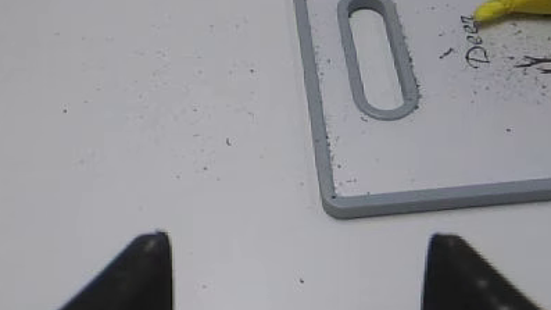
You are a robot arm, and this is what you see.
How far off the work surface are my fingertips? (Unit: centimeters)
The drop is 22.1 centimeters.

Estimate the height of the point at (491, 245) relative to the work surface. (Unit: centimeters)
It's 0.0 centimeters up.

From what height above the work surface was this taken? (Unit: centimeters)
It's 33.5 centimeters up.

